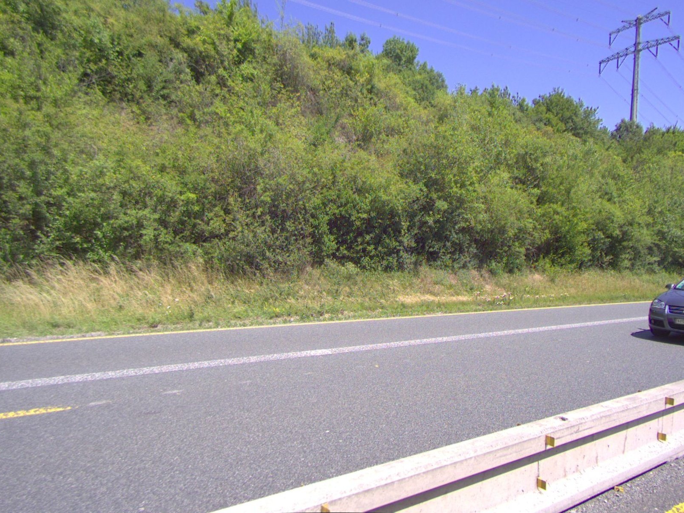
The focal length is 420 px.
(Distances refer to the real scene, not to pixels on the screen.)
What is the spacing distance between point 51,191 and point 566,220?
20448mm

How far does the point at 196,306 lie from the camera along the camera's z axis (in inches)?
386

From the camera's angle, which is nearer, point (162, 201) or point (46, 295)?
point (46, 295)

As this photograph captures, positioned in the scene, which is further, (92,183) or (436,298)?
(436,298)

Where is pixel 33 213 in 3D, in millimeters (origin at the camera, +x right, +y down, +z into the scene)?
(-8584, -1159, 11620)

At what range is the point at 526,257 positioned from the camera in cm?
2109

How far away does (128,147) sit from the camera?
38.7 feet

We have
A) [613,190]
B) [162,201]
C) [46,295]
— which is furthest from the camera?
[613,190]

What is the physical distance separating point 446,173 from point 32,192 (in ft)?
41.6

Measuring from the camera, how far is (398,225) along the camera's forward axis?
1611 centimetres

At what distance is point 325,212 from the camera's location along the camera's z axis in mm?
14722

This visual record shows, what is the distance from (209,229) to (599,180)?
2314cm

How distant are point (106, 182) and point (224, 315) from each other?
15.9 ft

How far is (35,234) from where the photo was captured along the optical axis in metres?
10.9

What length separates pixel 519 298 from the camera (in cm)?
1517

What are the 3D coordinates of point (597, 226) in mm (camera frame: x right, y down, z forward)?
(13502, -1500, 22415)

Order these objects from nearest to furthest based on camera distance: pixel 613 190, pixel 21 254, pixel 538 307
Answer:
pixel 21 254 → pixel 538 307 → pixel 613 190

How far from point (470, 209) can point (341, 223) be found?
5865mm

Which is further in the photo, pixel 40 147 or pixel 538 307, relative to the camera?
pixel 538 307

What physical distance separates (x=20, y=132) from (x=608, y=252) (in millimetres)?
26164

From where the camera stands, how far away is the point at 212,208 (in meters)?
12.6

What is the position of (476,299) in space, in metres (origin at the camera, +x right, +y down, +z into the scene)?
(4.56, 1.40, 14.30)

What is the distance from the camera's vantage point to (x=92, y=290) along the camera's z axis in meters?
9.92
